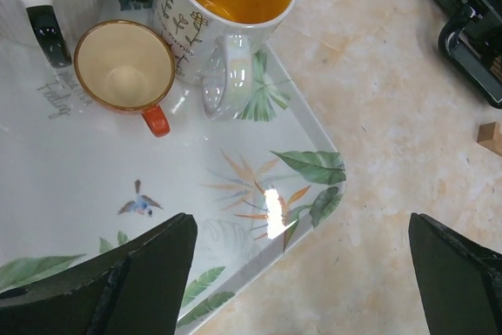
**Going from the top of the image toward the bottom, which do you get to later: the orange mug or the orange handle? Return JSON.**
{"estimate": "the orange handle"}

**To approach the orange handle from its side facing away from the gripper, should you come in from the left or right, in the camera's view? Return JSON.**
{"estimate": "left"}

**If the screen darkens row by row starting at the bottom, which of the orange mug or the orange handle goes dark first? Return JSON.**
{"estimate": "the orange handle"}

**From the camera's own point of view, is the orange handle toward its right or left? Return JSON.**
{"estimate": "left"}

